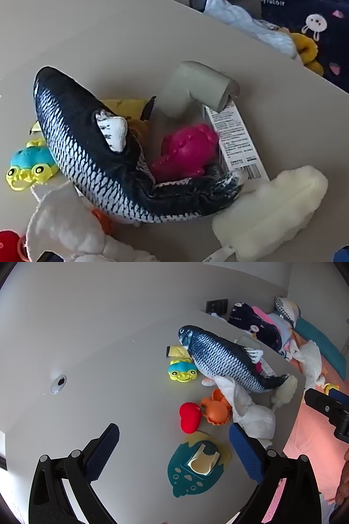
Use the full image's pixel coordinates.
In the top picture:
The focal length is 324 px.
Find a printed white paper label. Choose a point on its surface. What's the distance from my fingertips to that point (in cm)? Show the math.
Where the fingertips would meet: at (200, 250), depth ≈ 12.9 cm
Printed white paper label: at (236, 139), depth ≈ 26.8 cm
Forward = object depth - fingertip depth = 26.8 - 12.9 = 13.9 cm
Right of the fingertips ≈ 3.2 cm
Down from the fingertips ≈ -5.5 cm
Straight-line distance = √(forward² + right² + down²) = √(13.9² + 3.2² + (-5.5)²) = 15.3 cm
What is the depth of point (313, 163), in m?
0.276
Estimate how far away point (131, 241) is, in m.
0.249
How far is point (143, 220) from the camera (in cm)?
21.6
